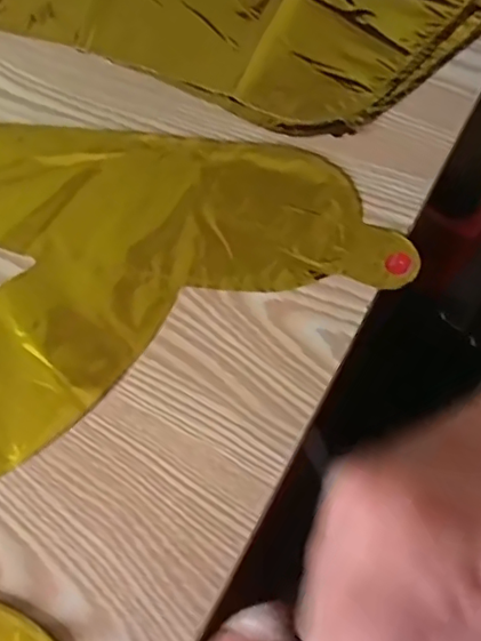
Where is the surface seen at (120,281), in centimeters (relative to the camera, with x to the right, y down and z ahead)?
(-7.0, -2.3, 38.1)

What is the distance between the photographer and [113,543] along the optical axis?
31.7 centimetres

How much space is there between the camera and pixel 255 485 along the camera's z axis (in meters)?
0.325

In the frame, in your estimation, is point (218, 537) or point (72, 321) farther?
point (72, 321)

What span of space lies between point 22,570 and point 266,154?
0.893 ft

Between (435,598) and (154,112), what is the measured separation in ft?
1.160

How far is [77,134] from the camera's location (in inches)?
16.93

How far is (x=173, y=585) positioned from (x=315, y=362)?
0.128 m

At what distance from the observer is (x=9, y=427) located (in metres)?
0.344

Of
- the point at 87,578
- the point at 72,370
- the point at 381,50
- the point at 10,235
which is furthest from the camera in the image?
the point at 381,50

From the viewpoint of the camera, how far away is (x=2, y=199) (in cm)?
41.1

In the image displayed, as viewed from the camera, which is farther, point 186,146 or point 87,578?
point 186,146

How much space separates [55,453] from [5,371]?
0.056m

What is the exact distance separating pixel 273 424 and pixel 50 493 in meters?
0.116

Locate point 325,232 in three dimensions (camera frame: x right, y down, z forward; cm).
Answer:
(5.0, -5.2, 38.5)

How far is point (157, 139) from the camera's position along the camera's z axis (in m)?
0.426

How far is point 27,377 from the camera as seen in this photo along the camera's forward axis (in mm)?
355

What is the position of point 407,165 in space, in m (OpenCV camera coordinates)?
(0.105, -0.098, 0.406)

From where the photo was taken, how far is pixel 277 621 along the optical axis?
0.748 ft

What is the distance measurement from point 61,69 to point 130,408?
0.269 metres

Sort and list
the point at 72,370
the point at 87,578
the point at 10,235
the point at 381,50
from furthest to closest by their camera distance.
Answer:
1. the point at 381,50
2. the point at 10,235
3. the point at 72,370
4. the point at 87,578

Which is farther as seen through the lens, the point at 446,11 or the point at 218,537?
the point at 446,11

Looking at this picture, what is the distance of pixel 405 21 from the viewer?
0.468 m
